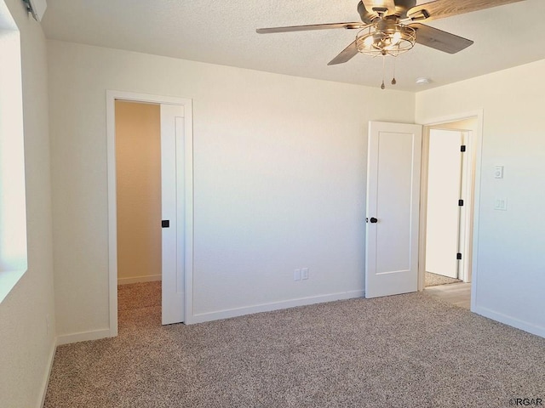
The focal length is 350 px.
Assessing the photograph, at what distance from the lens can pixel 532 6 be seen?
211 cm

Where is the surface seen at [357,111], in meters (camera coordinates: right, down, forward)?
(0.95, -1.04, 3.97)

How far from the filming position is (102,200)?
2918 mm

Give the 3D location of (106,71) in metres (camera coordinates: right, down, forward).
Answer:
(-1.36, -1.08, 2.88)

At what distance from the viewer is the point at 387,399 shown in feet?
7.00

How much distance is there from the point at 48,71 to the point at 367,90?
3.09 metres

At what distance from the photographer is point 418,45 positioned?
2.76m

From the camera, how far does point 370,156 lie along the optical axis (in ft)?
12.9

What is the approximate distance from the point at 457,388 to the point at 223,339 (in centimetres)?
173

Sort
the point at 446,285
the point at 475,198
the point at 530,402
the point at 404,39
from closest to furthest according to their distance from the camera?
the point at 404,39 < the point at 530,402 < the point at 475,198 < the point at 446,285

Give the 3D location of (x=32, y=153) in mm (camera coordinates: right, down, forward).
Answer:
(-1376, -291, 2033)

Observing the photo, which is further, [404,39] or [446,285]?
[446,285]

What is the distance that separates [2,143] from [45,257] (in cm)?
98

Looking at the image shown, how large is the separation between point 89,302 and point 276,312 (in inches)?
67.0

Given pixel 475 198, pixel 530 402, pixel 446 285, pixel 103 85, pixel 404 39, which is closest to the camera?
pixel 404 39

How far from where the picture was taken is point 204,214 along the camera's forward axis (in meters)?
3.30

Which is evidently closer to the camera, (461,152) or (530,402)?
(530,402)

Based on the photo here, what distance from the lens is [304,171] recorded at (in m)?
3.73

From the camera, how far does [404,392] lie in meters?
2.21

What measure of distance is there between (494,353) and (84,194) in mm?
3473

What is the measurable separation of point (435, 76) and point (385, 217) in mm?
1563

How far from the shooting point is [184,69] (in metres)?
3.14

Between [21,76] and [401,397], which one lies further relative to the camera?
[401,397]
